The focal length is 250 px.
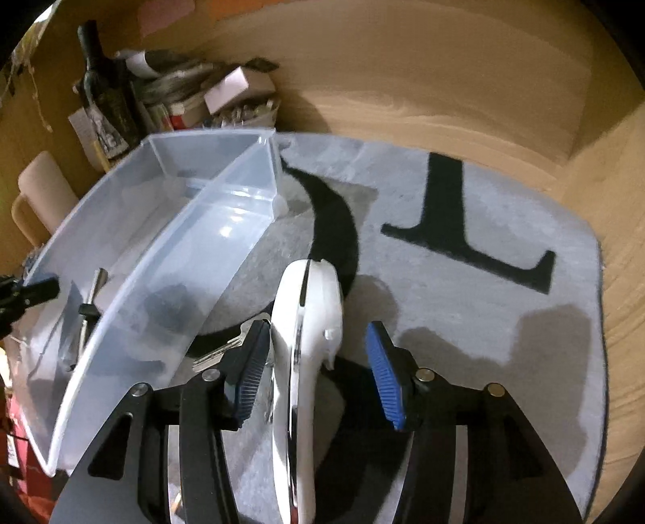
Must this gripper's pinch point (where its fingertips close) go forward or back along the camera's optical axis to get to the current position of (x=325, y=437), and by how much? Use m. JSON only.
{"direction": "back", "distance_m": 0.019}

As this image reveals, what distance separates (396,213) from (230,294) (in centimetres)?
14.7

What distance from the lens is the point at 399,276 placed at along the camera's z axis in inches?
6.51

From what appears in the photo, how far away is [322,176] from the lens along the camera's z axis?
0.770 feet

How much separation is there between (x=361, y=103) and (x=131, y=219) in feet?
1.02

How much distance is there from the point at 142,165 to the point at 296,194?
170 mm

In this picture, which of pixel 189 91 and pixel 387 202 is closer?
pixel 387 202

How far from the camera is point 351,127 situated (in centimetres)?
30.9

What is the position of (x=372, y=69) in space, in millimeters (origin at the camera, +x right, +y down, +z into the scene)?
(70, -246, 230)

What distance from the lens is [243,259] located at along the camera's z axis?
18.3 centimetres

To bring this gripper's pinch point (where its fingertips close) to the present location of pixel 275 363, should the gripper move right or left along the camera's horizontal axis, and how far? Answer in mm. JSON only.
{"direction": "left", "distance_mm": 20}

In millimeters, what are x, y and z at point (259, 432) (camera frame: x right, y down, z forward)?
(-31, 91, 113)

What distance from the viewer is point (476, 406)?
0.199ft

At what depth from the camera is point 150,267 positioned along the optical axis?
97 mm

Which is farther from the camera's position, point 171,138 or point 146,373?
point 171,138

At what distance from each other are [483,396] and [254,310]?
0.14 meters

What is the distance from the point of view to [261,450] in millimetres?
107

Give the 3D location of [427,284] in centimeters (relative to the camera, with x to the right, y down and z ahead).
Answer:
(7.7, 1.2, 15.9)

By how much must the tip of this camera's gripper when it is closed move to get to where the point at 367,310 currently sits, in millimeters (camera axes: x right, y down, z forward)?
(31, -10, 24)

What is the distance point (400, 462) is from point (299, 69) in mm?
411

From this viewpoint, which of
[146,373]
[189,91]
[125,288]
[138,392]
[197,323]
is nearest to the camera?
[138,392]

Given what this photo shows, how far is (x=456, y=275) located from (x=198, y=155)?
237 mm

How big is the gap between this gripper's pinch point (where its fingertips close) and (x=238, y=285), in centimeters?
7.4

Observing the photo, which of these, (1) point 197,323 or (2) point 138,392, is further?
(1) point 197,323

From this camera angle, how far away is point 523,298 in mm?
142

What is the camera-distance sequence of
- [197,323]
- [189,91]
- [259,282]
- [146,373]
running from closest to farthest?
[146,373] → [197,323] → [259,282] → [189,91]

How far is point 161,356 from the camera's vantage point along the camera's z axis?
0.12 meters
